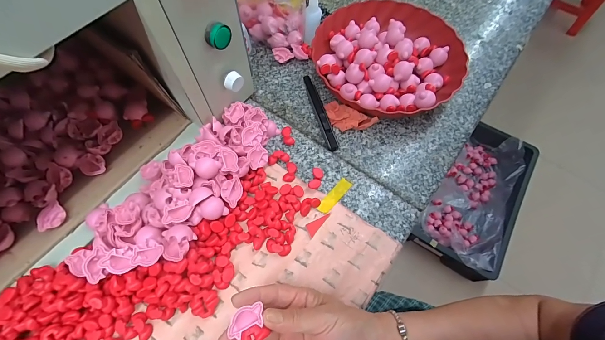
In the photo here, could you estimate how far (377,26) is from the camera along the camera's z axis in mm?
525

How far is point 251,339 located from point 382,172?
276 mm

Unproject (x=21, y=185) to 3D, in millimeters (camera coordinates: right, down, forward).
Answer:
(-365, 20, 366)

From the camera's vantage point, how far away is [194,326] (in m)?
0.320

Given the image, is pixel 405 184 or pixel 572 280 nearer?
pixel 405 184

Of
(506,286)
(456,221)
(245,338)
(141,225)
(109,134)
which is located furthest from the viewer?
(456,221)

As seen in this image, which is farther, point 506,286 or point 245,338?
point 506,286

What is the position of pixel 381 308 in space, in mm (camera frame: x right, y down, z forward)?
(113, 198, 403)

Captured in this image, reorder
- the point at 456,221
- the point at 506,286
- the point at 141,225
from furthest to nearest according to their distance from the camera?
1. the point at 456,221
2. the point at 506,286
3. the point at 141,225

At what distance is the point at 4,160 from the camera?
37.4cm

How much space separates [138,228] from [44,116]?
0.230 meters

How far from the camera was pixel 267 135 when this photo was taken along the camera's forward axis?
426mm

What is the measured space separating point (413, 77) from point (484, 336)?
370 millimetres

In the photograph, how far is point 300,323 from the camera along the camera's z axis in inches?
10.48

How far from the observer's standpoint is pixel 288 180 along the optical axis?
0.402 meters

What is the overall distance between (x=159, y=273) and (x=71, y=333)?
0.367 ft

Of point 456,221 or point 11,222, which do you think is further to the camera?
point 456,221

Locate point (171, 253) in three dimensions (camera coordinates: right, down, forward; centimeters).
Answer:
(-14.6, 9.3, 31.4)

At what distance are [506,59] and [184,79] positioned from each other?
0.566 m

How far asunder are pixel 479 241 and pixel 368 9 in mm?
970

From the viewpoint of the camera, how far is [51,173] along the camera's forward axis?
0.369m

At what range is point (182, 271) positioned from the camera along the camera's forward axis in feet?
1.020

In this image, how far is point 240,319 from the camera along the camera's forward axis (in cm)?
26.8
